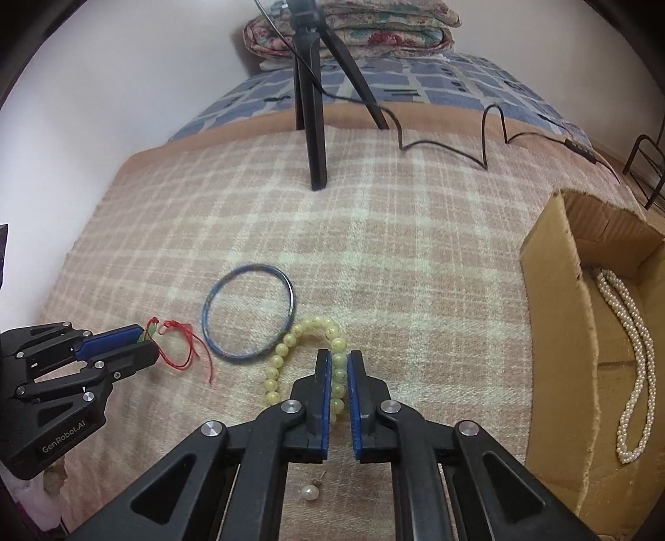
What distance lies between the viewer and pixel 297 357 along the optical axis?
143mm

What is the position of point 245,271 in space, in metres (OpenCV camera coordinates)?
(-0.066, -0.013, 0.180)

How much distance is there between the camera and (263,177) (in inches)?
9.39

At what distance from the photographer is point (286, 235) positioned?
0.19 meters

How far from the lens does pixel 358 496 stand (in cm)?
9.9

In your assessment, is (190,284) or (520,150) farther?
(520,150)

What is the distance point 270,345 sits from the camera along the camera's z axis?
147 mm

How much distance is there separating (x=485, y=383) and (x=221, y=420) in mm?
154

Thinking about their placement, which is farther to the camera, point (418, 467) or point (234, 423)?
point (234, 423)

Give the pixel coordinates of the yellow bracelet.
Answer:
[305, 349]

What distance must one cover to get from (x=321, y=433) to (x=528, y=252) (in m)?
0.16

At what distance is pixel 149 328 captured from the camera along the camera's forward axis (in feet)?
0.50

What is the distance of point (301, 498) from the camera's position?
10.2cm

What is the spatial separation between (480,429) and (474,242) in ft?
0.46

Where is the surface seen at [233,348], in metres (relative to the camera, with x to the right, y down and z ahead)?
(-0.064, 0.038, 0.151)

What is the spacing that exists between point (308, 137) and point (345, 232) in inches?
4.03

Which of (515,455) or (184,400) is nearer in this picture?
(515,455)

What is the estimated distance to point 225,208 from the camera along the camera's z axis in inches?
8.81
